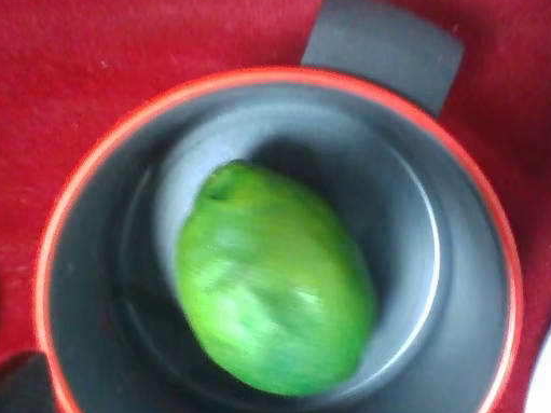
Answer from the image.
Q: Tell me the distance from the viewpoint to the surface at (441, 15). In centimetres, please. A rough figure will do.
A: 25 cm.
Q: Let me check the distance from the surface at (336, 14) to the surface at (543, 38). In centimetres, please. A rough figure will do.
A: 10 cm.
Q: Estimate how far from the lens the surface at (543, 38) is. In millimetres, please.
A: 247 mm.
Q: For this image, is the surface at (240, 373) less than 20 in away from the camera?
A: Yes.
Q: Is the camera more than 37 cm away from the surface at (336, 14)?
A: No.
